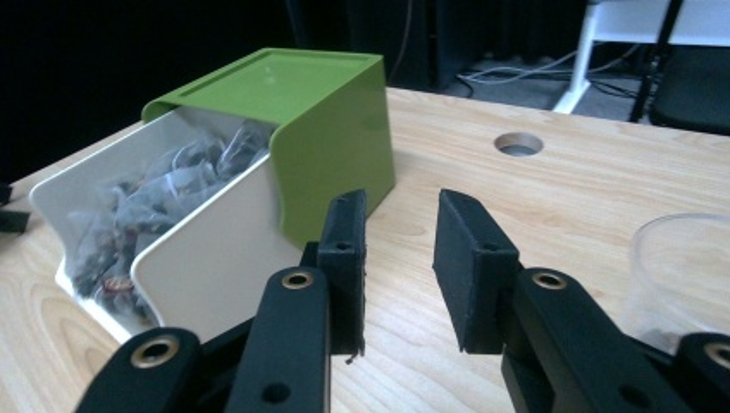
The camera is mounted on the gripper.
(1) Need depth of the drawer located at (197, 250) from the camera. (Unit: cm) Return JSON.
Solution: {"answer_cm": 20.0}
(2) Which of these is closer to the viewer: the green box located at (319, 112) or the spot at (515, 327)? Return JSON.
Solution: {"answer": "spot at (515, 327)"}
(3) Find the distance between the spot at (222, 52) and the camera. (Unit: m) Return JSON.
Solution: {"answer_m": 1.312}
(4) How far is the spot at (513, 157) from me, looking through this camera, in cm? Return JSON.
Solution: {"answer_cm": 38.5}
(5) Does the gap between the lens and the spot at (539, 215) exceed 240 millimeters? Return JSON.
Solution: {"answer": true}
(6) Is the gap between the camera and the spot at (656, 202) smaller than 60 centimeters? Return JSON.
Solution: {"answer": true}
